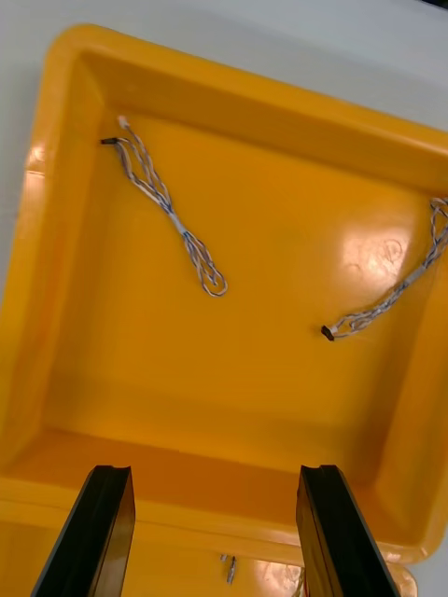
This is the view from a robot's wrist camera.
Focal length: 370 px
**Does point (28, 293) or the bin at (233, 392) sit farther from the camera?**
the bin at (233, 392)

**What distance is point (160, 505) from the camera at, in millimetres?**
253 mm

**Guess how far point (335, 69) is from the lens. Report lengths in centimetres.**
29.4 cm

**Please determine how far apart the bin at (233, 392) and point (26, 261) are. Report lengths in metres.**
0.189 m

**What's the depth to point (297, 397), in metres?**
0.320 m

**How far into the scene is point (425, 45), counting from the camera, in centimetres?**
29.8 cm

